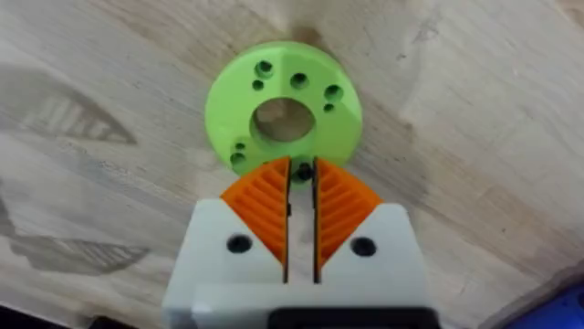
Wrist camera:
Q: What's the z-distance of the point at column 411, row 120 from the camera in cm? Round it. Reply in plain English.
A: Maybe 21 centimeters.
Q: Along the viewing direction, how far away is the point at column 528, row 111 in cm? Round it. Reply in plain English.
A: Its depth is about 20 centimeters.
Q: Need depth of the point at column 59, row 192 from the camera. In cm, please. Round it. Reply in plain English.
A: It's about 24 centimeters away.
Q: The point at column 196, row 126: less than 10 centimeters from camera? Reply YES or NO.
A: NO
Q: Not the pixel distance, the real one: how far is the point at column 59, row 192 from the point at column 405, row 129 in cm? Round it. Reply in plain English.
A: I get 24 centimeters.
